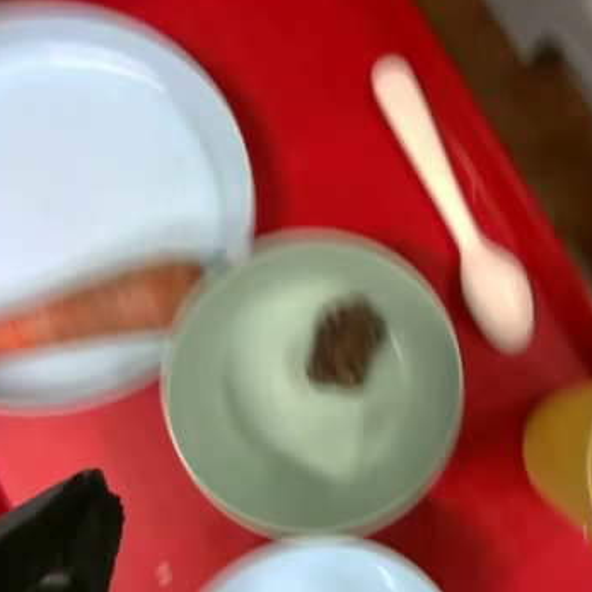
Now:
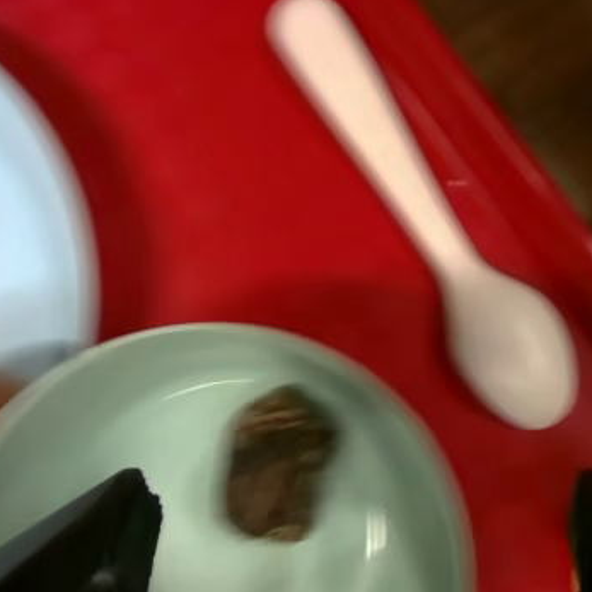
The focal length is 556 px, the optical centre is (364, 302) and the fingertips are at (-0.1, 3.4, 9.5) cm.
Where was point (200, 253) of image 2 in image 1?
[309, 209]
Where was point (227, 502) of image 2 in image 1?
[312, 365]
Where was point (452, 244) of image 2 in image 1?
[468, 226]
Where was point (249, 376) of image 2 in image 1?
[335, 283]
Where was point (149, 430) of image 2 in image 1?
[270, 312]
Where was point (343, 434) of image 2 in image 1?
[388, 329]
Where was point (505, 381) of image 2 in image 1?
[492, 318]
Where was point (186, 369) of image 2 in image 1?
[301, 272]
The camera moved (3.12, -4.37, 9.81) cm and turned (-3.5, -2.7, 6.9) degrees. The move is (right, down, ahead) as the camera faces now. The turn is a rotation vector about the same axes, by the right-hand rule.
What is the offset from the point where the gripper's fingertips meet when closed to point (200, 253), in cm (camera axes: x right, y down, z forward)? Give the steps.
Same point in image 1: (309, 209)
Lens distortion: small
Without the rotation = (309, 209) rotated by (3.5, 2.7, -6.9) degrees = (322, 180)
Parallax in x = 322 - 200 = 122 px
Pixels from centre = 322 - 364 = -42 px
Depth = (focal length · move right - pixels from centre · move ahead) / parallax = (556 · 3.12 - (-42) · 9.81) / 122 = (1734.72 - (-412.02)) / 122 = 2146.74 / 122 = 17.6 cm
Right of the camera = (x - centre x) · depth / focal length = (200 - 364) · 17.6 / 556 = -5.2 cm
Down from the camera = (y - centre y) · depth / focal length = (253 - 302) · 17.6 / 556 = -1.6 cm
From the fingertips = (right, down, depth) - fingertips = (-5.2, -1.6, 17.6) - (-0.1, 3.4, 9.5) = (-5.1, -5.0, 8.1) cm
If I closed now, would that point be between the fingertips? no
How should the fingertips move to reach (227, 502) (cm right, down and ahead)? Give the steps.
Same point in image 1: (312, 365)
Lens distortion: small
Without the rotation = (312, 365) rotated by (3.5, 2.7, -6.9) degrees = (344, 335)
Parallax in y = 335 - 502 = -167 px
Pixels from centre = 335 - 302 = 33 px
Depth = (focal length · move down - pixels from centre · move ahead) / parallax = (556 · (-4.37) - 33 · 9.81) / (-167) = (-2429.72 - 323.73) / (-167) = -2753.45 / (-167) = 16.5 cm
Right of the camera = (x - centre x) · depth / focal length = (227 - 364) · 16.5 / 556 = -4.1 cm
Down from the camera = (y - centre y) · depth / focal length = (502 - 302) · 16.5 / 556 = 5.9 cm
From the fingertips = (right, down, depth) - fingertips = (-4.1, 5.9, 16.5) - (-0.1, 3.4, 9.5) = (-4.0, 2.5, 7.0) cm
If I closed now, would that point be between the fingertips? no
